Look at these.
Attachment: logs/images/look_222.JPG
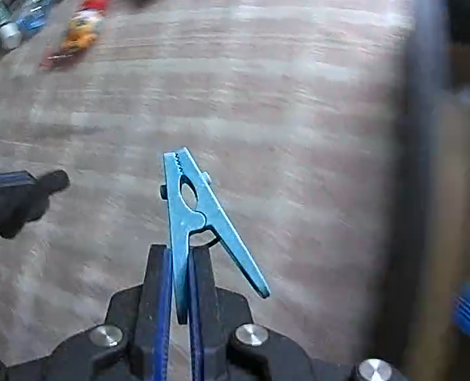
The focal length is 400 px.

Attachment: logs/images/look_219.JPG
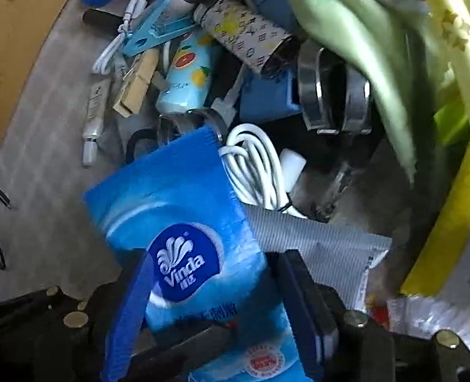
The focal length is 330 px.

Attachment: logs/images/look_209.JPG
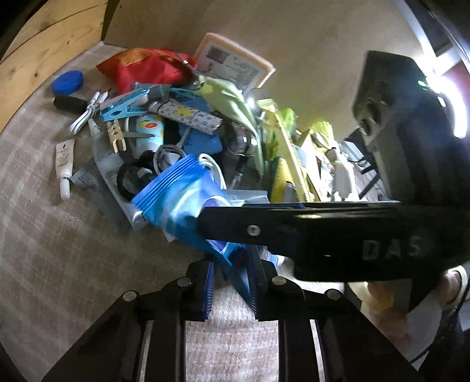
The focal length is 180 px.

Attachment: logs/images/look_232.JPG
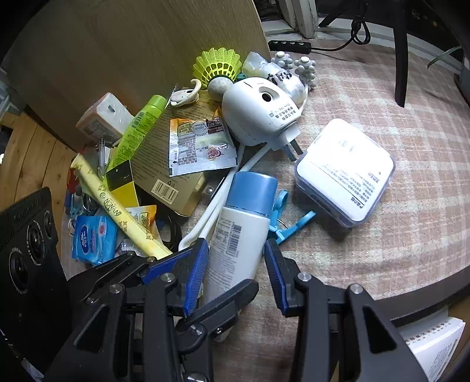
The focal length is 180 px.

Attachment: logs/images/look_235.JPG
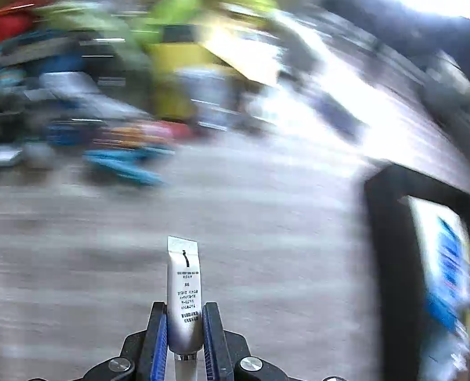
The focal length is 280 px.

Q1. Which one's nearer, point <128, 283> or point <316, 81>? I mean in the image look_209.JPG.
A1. Point <128, 283>.

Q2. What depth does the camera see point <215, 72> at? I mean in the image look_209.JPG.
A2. 17.0cm.

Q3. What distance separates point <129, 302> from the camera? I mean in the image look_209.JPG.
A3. 6.0cm.

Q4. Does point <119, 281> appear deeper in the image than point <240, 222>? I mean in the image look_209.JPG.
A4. Yes.

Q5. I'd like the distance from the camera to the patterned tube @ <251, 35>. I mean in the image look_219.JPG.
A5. 13.4cm.

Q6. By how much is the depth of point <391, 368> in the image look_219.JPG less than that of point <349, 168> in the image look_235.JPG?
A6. 18.8cm.

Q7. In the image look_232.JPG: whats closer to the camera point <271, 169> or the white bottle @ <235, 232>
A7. The white bottle @ <235, 232>.

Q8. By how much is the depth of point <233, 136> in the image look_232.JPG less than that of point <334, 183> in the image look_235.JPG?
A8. 6.7cm.

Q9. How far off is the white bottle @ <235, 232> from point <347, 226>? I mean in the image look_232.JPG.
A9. 8.9cm.

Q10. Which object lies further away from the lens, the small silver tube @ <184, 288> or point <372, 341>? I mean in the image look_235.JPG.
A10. Point <372, 341>.

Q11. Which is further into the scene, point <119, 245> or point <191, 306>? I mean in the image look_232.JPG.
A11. Point <119, 245>.

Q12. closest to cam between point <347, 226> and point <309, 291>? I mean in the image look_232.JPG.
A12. Point <309, 291>.

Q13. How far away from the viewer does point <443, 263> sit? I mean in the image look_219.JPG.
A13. 11.3cm.

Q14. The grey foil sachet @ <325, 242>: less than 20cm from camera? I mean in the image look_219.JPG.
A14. Yes.

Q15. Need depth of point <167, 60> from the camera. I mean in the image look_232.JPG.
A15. 17.7cm.

